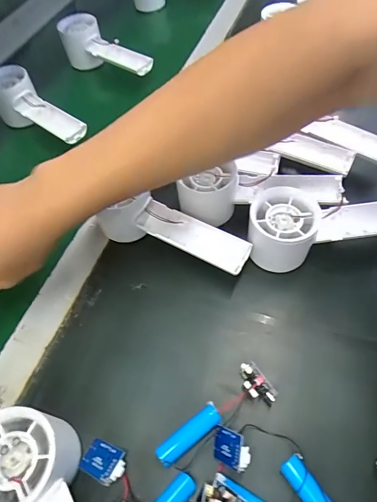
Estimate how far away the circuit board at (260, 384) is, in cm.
26.0
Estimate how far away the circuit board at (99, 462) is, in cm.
24.0
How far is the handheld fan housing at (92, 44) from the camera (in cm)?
51.0
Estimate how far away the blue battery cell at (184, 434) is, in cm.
25.1
